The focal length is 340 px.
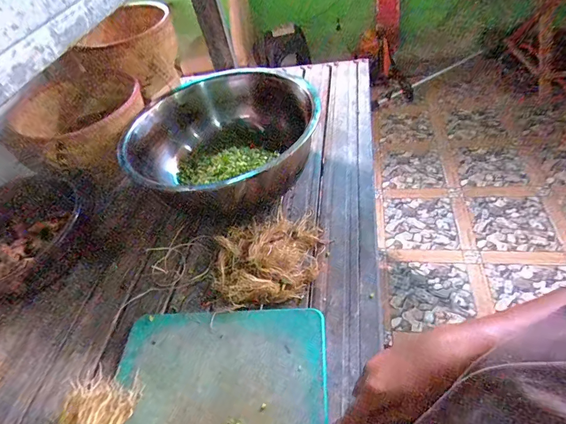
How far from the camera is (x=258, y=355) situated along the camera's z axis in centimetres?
47.3

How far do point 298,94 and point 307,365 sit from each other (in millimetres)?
531

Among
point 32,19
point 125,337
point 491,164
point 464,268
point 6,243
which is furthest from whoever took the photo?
point 491,164

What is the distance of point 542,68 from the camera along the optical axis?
221.8cm

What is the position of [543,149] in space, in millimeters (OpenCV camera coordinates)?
(1722, -411, 2270)

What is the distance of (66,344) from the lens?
0.55 m

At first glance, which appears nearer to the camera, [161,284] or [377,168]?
[161,284]

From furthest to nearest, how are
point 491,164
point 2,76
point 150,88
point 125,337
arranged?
point 491,164 > point 150,88 > point 125,337 > point 2,76

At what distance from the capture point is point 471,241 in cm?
169.0

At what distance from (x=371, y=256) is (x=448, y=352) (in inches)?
9.62

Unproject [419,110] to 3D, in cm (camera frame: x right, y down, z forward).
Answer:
(100.9, -74.9, 254.2)

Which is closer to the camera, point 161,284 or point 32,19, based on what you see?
point 32,19

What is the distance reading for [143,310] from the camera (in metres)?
0.57

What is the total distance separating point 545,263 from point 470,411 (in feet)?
5.54

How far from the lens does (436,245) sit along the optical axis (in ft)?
5.49

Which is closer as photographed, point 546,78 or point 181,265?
point 181,265

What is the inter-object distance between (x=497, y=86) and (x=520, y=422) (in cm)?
269.3

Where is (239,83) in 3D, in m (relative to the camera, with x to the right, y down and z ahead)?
(-0.094, -0.279, 0.747)

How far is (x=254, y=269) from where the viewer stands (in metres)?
0.54

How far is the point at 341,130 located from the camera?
2.656ft

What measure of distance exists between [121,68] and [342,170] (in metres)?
0.58

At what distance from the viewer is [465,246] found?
166.4 cm

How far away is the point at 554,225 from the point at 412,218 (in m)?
0.69
